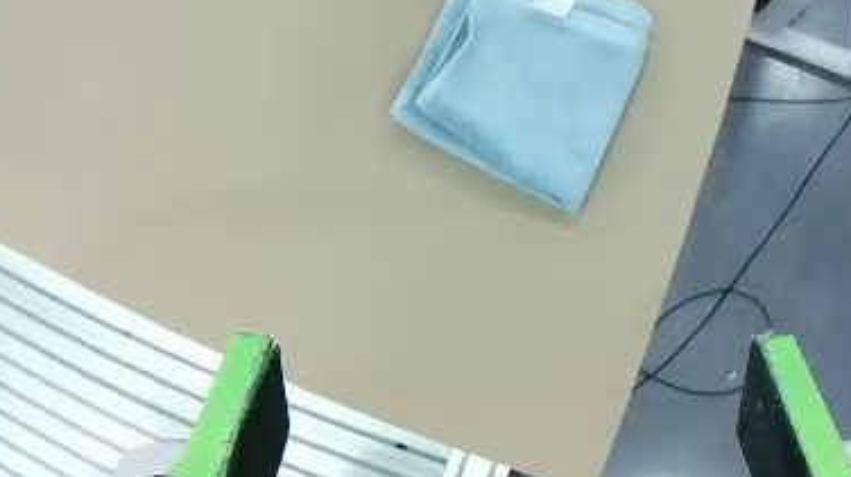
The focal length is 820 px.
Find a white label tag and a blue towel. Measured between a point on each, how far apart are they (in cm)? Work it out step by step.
White label tag: pixel (553, 3), depth ≈ 71.1 cm
Blue towel: pixel (523, 77), depth ≈ 68.5 cm
Difference across the image ≈ 7.1 cm
Depth difference = 71.1 - 68.5 = 2.6 cm
Total distance = √(difference across the image² + depth difference²) = √(7.1² + 2.6²) = 7.6 cm
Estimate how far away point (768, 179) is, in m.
1.632
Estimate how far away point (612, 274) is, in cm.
68.1
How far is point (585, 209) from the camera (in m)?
0.693
